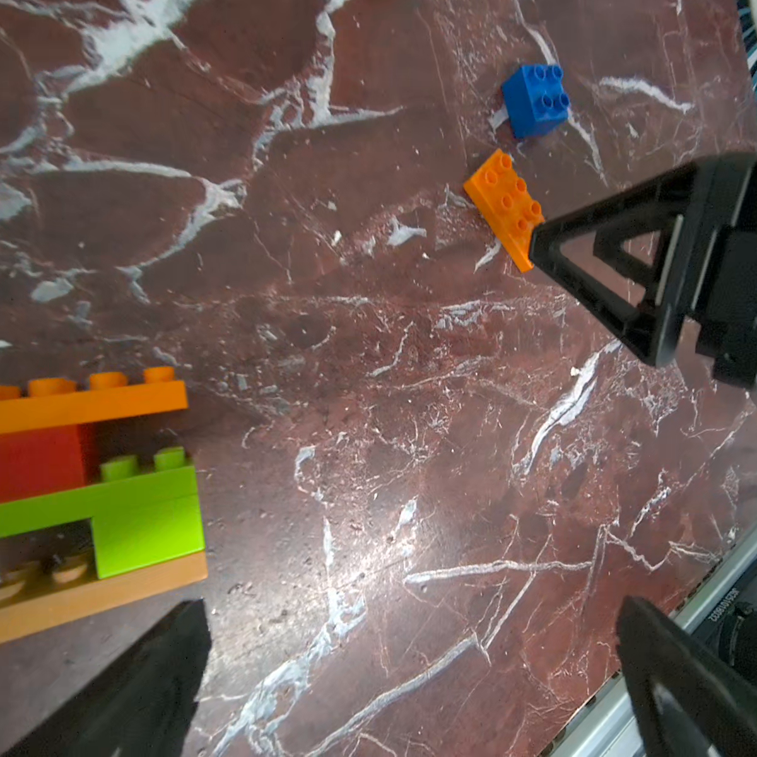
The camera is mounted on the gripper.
> I need the offset from my fingertips to the small blue brick at 536,101 along my own left/right, up/down and forward/back axes.
a) 0.082m right; 0.114m up; 0.257m forward b) 0.082m left; 0.114m up; 0.257m forward c) 0.082m right; 0.114m down; 0.257m forward d) 0.082m left; 0.114m down; 0.257m forward
a) 0.082m right; 0.114m up; 0.257m forward
> Could you tell me the side and height adjustment to line the gripper up with the orange brick at 494,187?
a) 0.054m left; 0.067m down b) 0.054m left; 0.067m up c) 0.054m right; 0.067m down d) 0.054m right; 0.067m up
d) 0.054m right; 0.067m up
> How much more must the gripper move forward for its fingers to be level with the orange brick at 494,187?
a) 0.412m b) 0.228m
b) 0.228m
